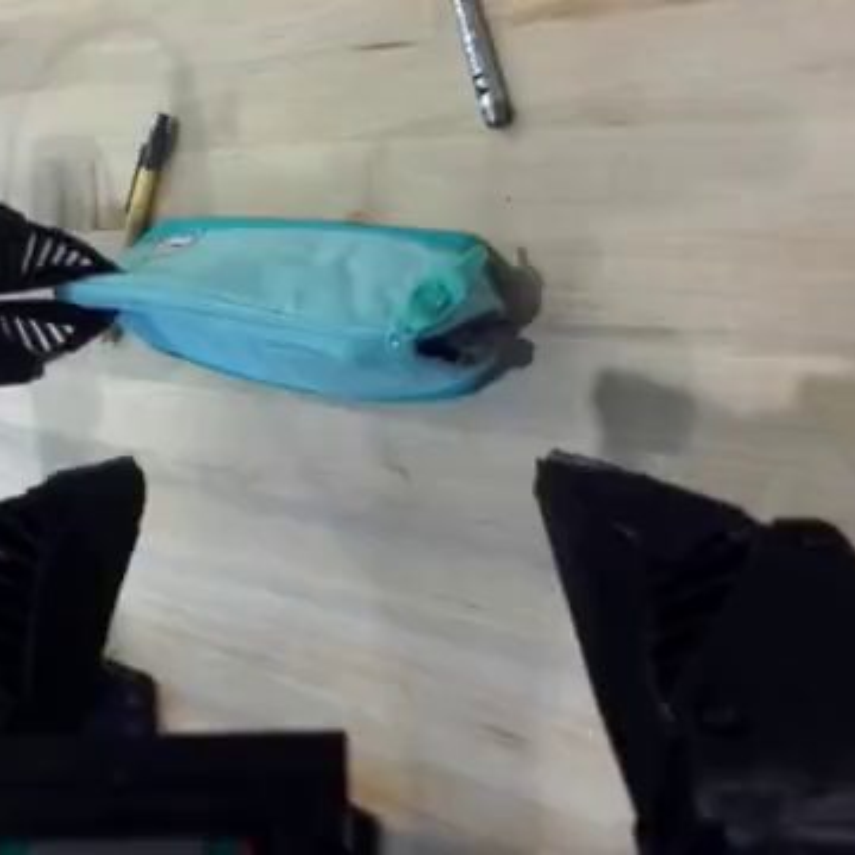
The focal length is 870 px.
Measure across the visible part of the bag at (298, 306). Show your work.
Real size: about 21.1 cm
Opposite edges: (65, 287), (503, 324)
Apparent size = sqrt((503 - 65)^2 + (324 - 287)^2) = 440 px
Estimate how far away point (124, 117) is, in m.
0.534
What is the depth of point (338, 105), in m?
0.447
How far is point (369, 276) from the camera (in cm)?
35.4
